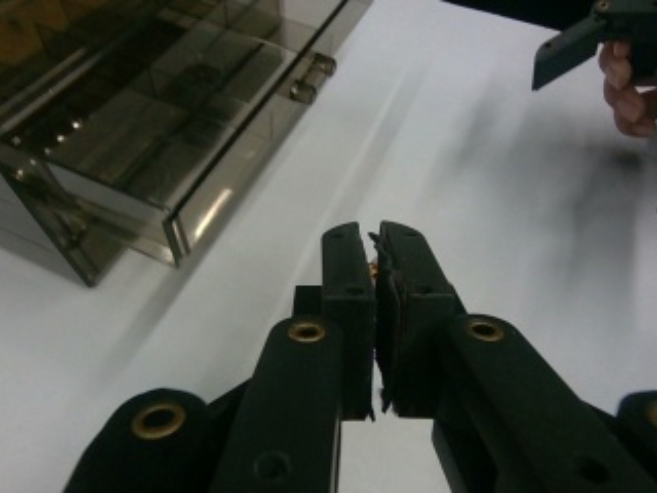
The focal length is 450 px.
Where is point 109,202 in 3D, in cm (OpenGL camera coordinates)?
(-8.0, 1.6, -16.2)

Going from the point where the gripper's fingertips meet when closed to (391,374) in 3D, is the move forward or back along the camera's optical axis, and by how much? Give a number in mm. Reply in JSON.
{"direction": "back", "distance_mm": 30}

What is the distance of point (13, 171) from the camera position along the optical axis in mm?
167

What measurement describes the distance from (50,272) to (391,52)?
30.3 cm

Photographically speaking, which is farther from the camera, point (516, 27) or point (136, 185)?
point (516, 27)

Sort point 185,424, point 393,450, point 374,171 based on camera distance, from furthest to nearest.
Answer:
point 374,171, point 393,450, point 185,424

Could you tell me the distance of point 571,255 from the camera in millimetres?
270

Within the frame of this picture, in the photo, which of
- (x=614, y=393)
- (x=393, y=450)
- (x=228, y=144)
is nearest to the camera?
(x=228, y=144)

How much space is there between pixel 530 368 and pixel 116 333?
0.215m

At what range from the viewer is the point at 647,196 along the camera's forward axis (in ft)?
0.985

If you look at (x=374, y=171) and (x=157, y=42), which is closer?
(x=157, y=42)

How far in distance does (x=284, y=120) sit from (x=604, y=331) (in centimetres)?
20.6

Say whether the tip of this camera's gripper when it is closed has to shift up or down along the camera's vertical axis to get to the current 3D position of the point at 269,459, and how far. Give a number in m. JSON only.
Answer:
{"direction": "down", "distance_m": 0.017}

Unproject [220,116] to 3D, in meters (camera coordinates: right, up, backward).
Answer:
(-0.073, 0.088, -0.301)

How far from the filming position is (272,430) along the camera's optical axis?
0.054 m

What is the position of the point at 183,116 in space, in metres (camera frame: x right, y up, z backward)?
(-0.086, 0.078, -0.264)

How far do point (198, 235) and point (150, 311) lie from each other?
80 mm

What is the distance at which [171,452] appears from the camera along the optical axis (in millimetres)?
54

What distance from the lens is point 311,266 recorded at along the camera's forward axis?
0.839 feet

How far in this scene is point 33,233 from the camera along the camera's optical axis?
203mm

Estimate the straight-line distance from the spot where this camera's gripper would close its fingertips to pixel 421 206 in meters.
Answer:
0.181

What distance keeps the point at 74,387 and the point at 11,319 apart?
55mm

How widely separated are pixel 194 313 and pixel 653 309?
0.844 ft

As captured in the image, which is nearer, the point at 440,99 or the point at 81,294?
the point at 81,294

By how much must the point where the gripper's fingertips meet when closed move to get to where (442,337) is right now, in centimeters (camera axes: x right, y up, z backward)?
(1.0, -0.8, 3.7)

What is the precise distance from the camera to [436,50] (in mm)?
381

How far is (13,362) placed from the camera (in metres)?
0.215
